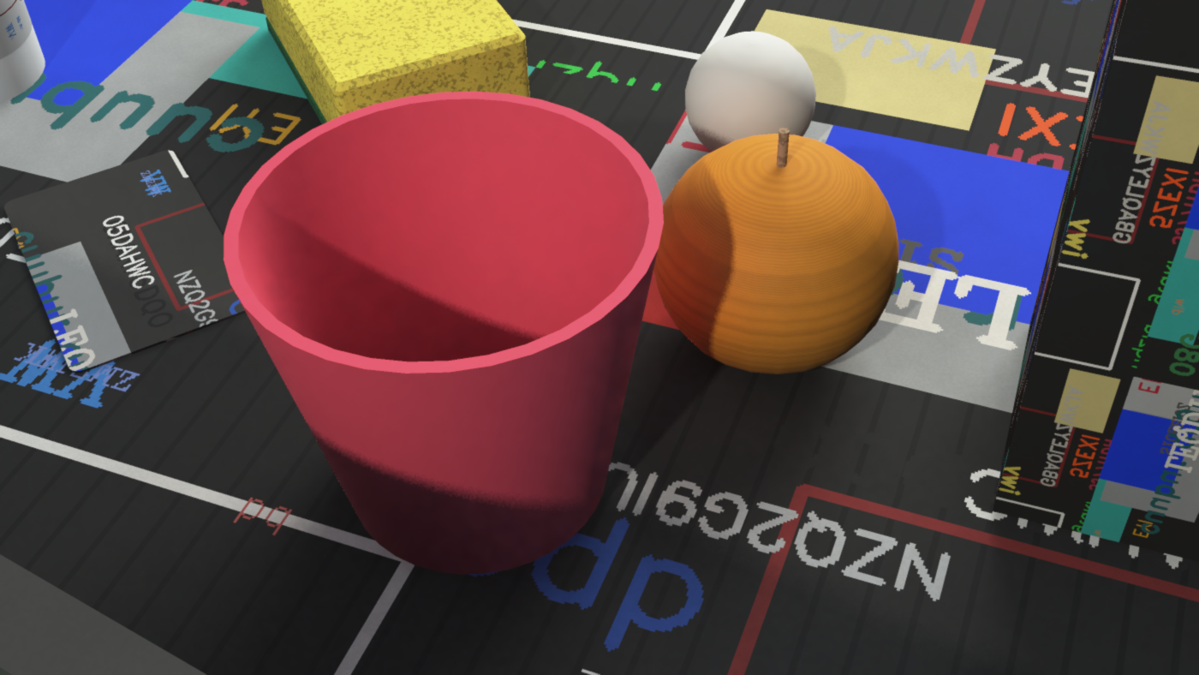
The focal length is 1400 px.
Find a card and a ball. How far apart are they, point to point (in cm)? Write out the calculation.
Card: pixel (124, 259), depth ≈ 41.1 cm
Ball: pixel (748, 90), depth ≈ 40.8 cm
Difference in the image plane ≈ 19.0 cm
Depth difference = 41.1 - 40.8 = 0.3 cm
Total distance = √(difference in the image plane² + depth difference²) = √(19.0² + 0.3²) = 19.0 cm
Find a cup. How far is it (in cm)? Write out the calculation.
Pixel: (450, 279)
Edge pixels: (373, 104), (595, 508)
Size in the image = √((595 - 373)² + (508 - 104)²) = 461 px
Real size ≈ 10.7 cm
Distance = focal length · real size / size in the image = 1400 · 10.7 / 461 = 32.5 cm
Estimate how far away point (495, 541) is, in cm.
31.6
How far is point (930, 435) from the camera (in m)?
0.354
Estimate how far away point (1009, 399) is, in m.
0.362
